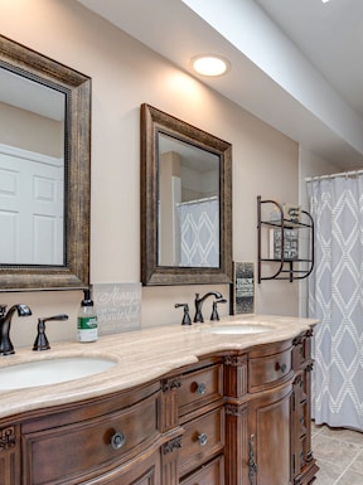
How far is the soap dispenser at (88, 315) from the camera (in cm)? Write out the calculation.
Opposite edges: (86, 287), (88, 342)
Physical size ~ 20.2 cm
Size in pixels = sqrt((88 - 86)**2 + (342 - 287)**2) = 55 px
Focal length ~ 370 px
Distance = focal length * physical size / size in pixels = 370 * 20.2 / 55 = 135.9 cm
